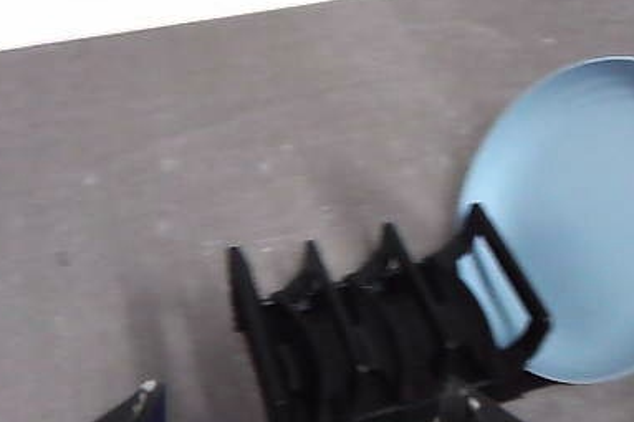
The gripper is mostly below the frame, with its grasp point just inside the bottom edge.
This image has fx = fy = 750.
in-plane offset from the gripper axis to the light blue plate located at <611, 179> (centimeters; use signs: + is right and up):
(19, -5)
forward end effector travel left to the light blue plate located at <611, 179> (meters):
0.35
